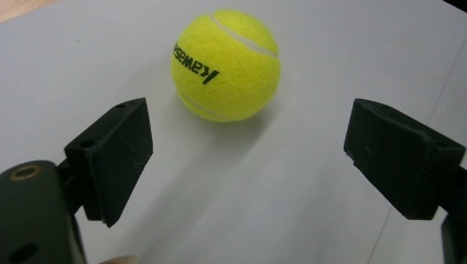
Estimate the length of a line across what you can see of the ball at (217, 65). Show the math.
True span ≈ 6.1 cm
Edges: (171, 65), (280, 65)
Span in pixels = 280 − 171 = 109 px
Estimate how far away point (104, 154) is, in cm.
6.8
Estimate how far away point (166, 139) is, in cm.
15.5
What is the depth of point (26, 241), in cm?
4.5
